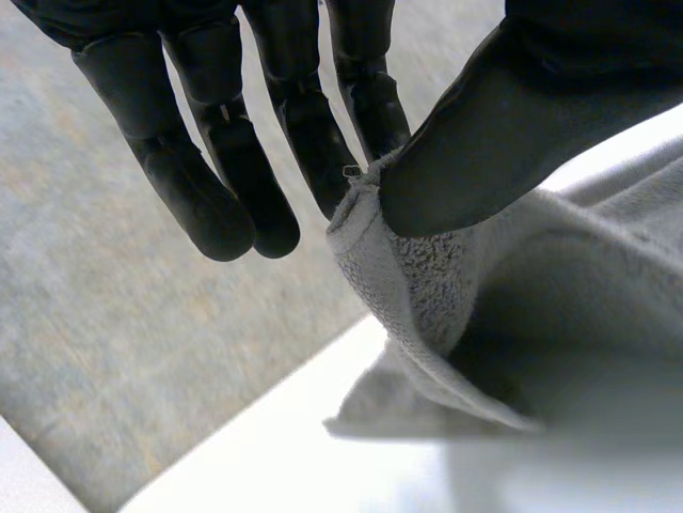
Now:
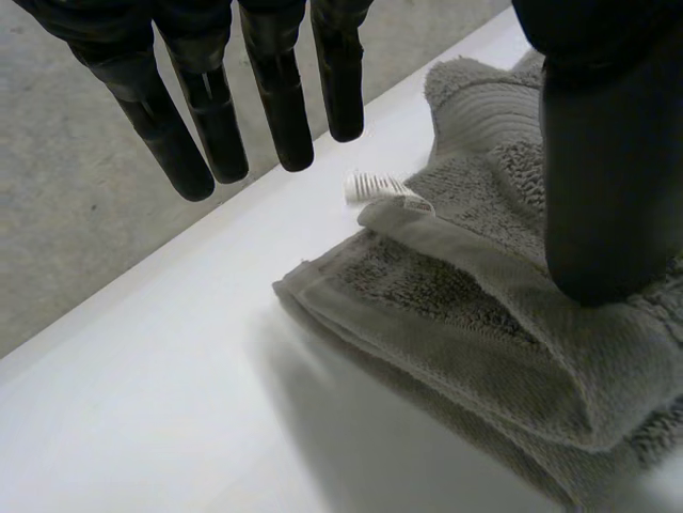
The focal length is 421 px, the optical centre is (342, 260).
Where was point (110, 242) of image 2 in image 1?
[295, 329]
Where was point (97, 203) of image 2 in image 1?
[285, 289]
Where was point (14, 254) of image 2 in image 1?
[209, 343]
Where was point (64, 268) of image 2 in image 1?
[251, 357]
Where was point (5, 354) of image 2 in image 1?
[192, 448]
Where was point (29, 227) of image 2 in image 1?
[225, 315]
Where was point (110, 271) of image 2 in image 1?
[293, 361]
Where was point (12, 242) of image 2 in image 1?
[209, 330]
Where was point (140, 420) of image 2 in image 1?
out of view
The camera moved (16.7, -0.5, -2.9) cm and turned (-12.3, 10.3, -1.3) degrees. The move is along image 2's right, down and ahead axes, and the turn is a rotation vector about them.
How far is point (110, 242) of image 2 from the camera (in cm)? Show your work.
In image 1: (295, 329)
Lens distortion: small
With the camera's turn undone = (295, 329) rotated by (12.3, -10.3, 1.3) degrees = (216, 237)
Parallax in x = 216 - 110 = 106 px
Pixels from centre = 216 - 342 = -126 px
Depth = (focal length × move right - pixels from centre × move ahead) / parallax = (421 × 16.7 - (-126) × (-2.9)) / 106 = (7030.7 - 365.4) / 106 = 6665.3 / 106 = 62.9 cm
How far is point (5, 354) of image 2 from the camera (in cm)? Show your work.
In image 1: (192, 448)
Lens distortion: small
With the camera's turn undone = (192, 448) rotated by (12.3, -10.3, 1.3) degrees = (111, 354)
Parallax in x = 111 - 5 = 106 px
Pixels from centre = 111 - 342 = -231 px
Depth = (focal length × move right - pixels from centre × move ahead) / parallax = (421 × 16.7 - (-231) × (-2.9)) / 106 = (7030.7 - 669.9) / 106 = 6360.8 / 106 = 60.0 cm
